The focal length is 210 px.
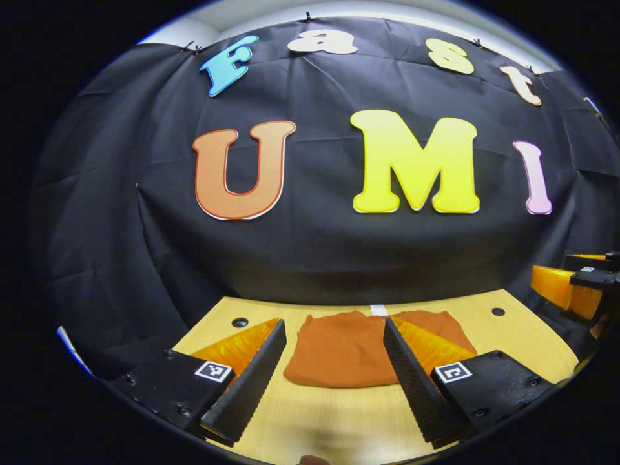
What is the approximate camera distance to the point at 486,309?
452mm

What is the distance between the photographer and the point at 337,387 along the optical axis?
1.091 ft

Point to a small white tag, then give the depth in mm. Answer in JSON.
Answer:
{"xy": [378, 310], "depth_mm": 583}

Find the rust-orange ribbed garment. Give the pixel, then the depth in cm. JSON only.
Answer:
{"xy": [343, 349], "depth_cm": 43.0}

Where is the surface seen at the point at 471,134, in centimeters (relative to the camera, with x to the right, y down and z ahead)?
(44.6, -33.0, 39.1)

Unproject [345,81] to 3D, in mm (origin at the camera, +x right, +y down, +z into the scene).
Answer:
(79, -496, 436)

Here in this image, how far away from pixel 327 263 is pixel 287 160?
0.343 metres

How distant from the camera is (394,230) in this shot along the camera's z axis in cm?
51.6

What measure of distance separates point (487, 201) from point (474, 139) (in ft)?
0.703

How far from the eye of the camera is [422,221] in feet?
1.625

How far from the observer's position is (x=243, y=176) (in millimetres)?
559

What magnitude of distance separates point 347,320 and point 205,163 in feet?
2.282

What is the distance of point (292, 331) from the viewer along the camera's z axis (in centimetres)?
52.6

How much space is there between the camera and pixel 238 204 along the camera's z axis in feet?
1.892

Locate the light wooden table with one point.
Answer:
(329, 420)

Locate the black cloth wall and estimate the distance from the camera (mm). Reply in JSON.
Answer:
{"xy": [343, 258], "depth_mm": 570}

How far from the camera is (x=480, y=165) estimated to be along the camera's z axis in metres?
0.413

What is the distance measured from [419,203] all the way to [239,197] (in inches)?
19.66
